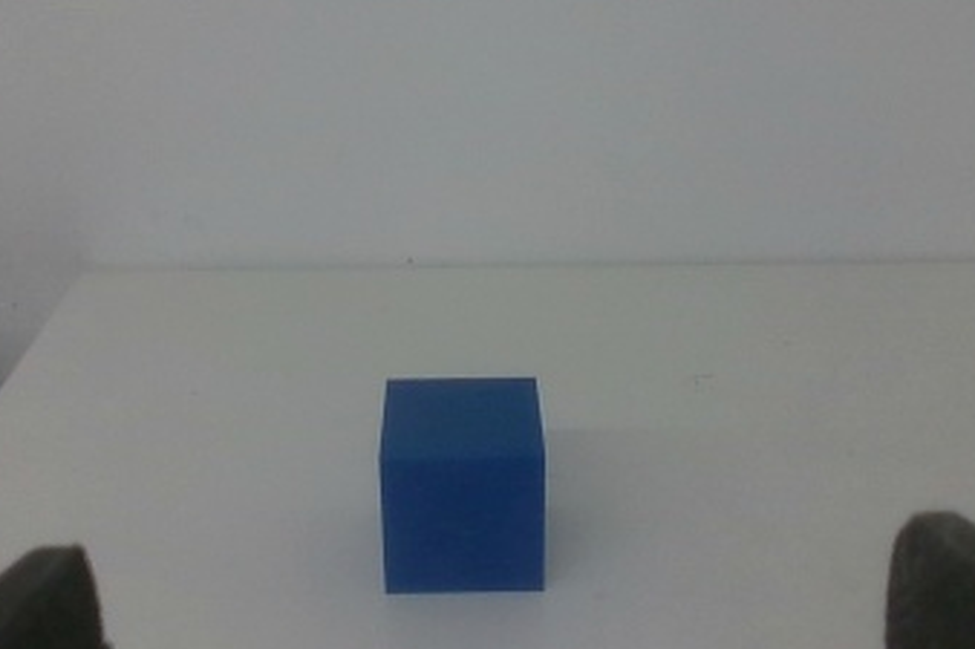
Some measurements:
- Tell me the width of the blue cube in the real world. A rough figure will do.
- Approximately 5 cm
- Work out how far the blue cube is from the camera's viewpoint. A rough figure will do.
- Approximately 42 cm
